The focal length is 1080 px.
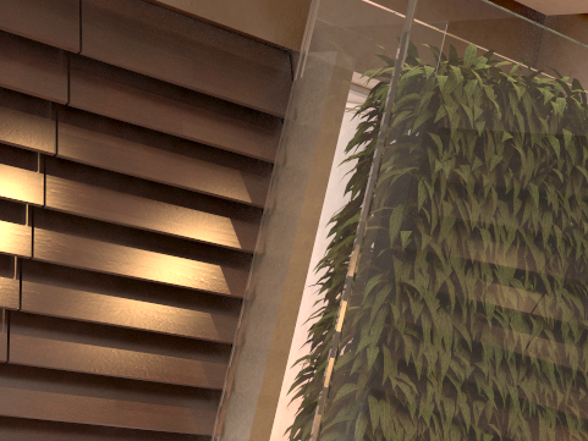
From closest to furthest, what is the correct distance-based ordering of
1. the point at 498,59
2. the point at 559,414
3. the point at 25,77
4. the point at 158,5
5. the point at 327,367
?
the point at 327,367 → the point at 498,59 → the point at 559,414 → the point at 25,77 → the point at 158,5

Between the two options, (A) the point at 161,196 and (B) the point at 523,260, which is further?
(A) the point at 161,196

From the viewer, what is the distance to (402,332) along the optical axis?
2.30m

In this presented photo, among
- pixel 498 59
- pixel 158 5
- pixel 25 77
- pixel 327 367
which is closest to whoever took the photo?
pixel 327 367

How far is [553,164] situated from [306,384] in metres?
0.79

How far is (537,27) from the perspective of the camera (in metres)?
2.43

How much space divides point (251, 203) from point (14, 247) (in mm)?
994

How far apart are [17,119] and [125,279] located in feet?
2.49

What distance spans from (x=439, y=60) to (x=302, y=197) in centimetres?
42

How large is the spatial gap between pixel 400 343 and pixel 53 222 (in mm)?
2033

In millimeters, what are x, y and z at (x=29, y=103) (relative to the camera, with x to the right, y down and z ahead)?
(-949, -422, 3895)

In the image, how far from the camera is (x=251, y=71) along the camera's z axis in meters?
4.40

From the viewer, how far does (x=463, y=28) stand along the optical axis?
2301 mm

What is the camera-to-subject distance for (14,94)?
3868 millimetres

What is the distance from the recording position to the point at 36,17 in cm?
382

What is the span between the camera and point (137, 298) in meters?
4.19

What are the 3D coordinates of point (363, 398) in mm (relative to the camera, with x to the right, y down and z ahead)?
(145, 371, 2254)

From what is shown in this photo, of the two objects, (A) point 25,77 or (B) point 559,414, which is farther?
(A) point 25,77

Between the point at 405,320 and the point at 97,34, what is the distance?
212 cm

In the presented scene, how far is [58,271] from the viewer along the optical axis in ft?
13.2

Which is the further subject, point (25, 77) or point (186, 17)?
point (186, 17)

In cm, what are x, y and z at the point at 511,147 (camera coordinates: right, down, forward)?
(49, -16, 242)

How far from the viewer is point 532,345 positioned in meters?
2.53
